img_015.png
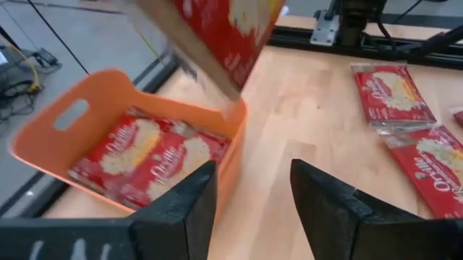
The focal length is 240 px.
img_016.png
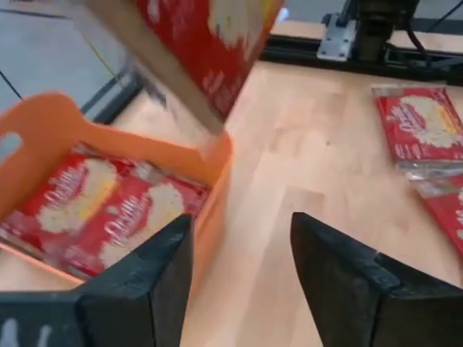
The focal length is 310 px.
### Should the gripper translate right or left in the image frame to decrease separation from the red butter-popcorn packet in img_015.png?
right

